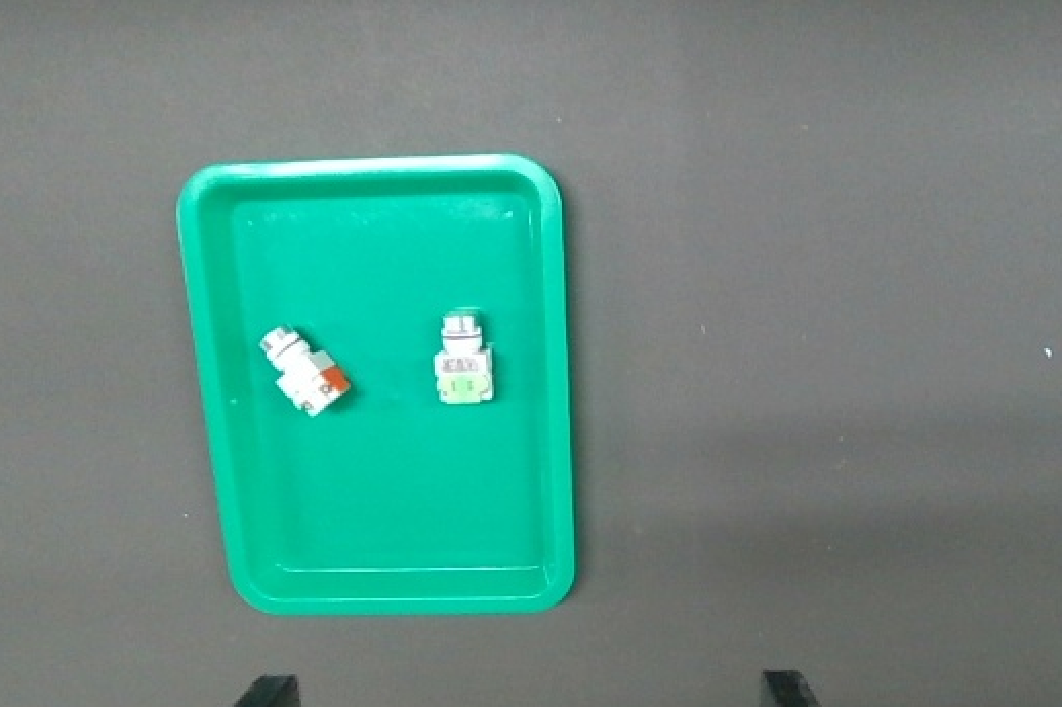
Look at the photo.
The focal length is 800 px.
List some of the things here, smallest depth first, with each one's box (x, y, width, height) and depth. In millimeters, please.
small white toy figure: [260, 326, 91, 90]; 558 mm
small white toy figure: [435, 309, 59, 95]; 558 mm
green plastic tray: [178, 154, 396, 461]; 613 mm

